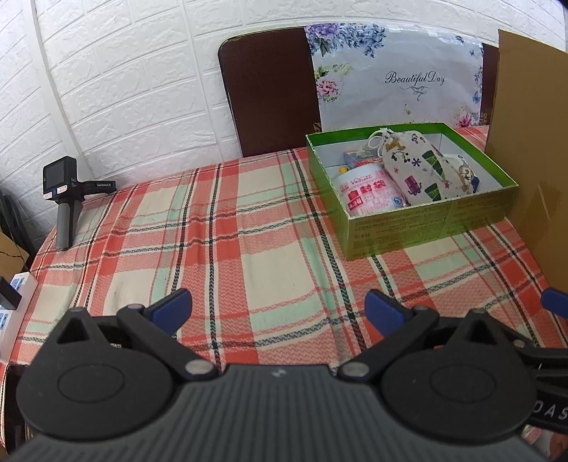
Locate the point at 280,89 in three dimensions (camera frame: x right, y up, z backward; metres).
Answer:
(0.008, 0.262, -0.451)

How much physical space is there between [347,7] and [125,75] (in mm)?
450

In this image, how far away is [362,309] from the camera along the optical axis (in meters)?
0.25

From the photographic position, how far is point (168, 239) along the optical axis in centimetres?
37.1

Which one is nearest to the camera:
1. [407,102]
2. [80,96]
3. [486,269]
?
[486,269]

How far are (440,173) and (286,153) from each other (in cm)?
30.7

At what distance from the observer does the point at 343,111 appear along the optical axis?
0.49 m

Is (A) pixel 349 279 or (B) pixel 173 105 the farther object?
(B) pixel 173 105

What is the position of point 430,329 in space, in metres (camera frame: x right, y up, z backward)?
(0.055, -0.036, -0.078)

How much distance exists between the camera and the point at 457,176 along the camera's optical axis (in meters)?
0.28

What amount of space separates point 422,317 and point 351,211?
0.22 meters

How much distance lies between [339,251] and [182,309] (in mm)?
224

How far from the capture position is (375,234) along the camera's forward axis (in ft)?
0.89

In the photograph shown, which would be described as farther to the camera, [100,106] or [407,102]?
[407,102]

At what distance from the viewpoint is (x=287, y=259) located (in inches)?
12.25

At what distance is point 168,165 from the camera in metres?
0.54

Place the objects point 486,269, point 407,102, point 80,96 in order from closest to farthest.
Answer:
1. point 486,269
2. point 80,96
3. point 407,102

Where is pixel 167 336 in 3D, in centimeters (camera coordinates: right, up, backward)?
(-3.4, -3.3, -7.2)

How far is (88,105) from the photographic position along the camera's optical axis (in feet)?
1.33

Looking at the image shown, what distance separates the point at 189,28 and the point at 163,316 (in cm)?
48.9

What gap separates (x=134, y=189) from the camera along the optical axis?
0.51m

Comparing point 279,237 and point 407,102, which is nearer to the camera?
point 279,237

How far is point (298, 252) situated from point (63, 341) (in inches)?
10.71
